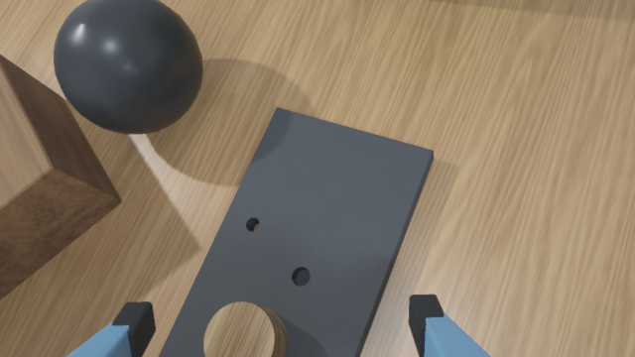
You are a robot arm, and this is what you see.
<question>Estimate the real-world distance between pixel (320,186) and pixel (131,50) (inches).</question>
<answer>3.9</answer>
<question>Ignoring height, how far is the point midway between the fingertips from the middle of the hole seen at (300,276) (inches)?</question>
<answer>0.7</answer>
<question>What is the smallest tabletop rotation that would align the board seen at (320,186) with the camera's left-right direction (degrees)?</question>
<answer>66</answer>
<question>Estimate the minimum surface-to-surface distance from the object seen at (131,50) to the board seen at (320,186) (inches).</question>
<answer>1.5</answer>
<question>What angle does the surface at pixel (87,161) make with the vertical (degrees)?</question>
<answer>0</answer>
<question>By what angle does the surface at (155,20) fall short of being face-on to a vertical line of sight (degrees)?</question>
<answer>50</answer>
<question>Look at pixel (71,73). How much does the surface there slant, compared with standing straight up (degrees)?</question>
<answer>51</answer>
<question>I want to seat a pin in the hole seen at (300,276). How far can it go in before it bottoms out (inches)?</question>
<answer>0.2</answer>
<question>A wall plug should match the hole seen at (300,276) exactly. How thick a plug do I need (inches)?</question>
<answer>0.3</answer>
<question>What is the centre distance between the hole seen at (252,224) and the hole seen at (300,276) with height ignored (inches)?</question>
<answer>1.3</answer>
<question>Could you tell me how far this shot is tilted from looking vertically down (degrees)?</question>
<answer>25</answer>
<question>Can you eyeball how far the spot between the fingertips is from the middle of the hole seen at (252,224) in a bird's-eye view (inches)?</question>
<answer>2.0</answer>
